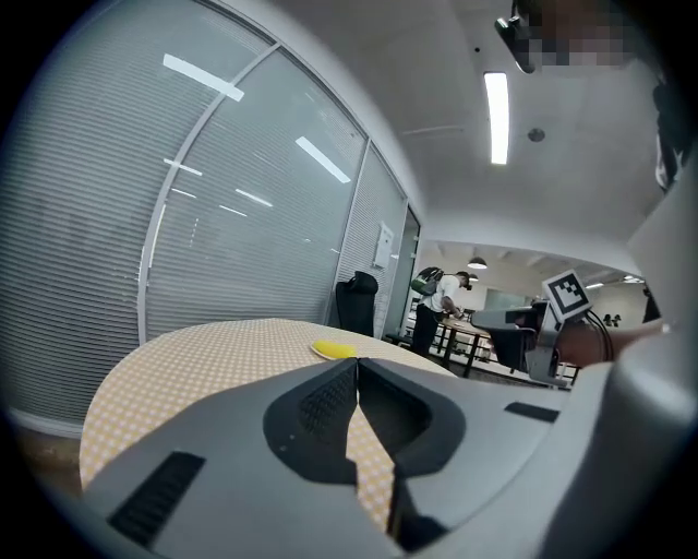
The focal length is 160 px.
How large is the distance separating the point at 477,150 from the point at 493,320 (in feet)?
10.56

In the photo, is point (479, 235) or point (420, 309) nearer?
point (420, 309)

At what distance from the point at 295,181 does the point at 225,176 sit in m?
0.39

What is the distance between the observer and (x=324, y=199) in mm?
1044

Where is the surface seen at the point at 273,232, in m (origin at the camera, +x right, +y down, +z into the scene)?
(-0.413, -0.248, 0.812)

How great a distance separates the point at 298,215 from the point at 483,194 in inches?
130.46

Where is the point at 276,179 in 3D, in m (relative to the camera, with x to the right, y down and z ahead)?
(-0.398, -0.529, 0.760)

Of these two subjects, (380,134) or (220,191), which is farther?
(380,134)

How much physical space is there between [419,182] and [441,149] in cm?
70.4

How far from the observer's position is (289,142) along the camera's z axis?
75.3 cm

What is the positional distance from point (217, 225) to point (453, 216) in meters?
3.36

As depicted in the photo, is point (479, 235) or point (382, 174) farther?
point (479, 235)

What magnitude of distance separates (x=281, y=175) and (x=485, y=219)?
317.0cm

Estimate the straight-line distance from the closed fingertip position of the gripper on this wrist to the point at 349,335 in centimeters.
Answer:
74.4

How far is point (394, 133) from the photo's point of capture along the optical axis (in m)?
1.66

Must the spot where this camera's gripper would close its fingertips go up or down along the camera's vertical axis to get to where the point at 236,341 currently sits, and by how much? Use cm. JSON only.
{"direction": "down", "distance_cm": 15.3}

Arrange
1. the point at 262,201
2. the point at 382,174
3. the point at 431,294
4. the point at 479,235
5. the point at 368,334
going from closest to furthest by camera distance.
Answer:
the point at 262,201 → the point at 368,334 → the point at 382,174 → the point at 431,294 → the point at 479,235

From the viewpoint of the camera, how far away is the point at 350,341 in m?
0.74

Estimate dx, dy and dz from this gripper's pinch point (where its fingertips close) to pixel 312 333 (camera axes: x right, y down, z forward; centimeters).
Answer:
(-18.6, 20.1, 62.0)

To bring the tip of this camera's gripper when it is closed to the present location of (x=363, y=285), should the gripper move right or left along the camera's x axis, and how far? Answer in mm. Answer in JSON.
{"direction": "right", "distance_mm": 89}

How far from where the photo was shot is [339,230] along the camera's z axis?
1.22 m

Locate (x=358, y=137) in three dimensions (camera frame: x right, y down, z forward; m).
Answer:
(0.064, -1.249, 1.190)

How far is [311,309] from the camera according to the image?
1117 millimetres

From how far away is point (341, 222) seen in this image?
121.7 cm

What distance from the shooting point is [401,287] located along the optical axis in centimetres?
265.2

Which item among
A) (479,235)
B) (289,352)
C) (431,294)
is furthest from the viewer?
(479,235)

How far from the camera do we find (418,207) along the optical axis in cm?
255.7
